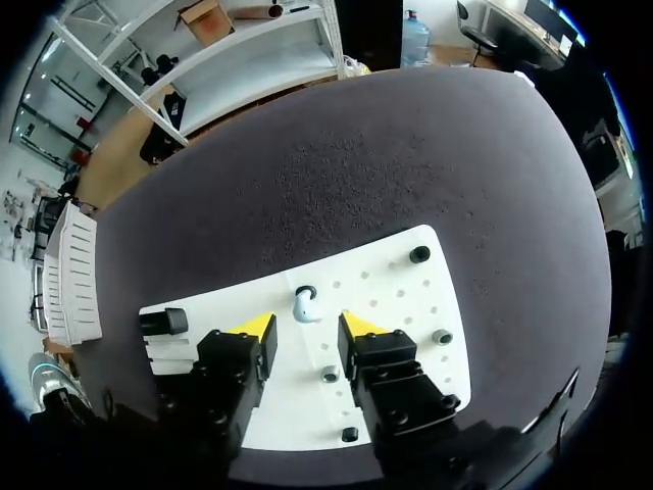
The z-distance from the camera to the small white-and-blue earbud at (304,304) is 11.3 cm.
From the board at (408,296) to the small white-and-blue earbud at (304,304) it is 7.3 cm.
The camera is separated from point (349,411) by 12.1 cm.
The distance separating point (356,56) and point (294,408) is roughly 161.0 cm.
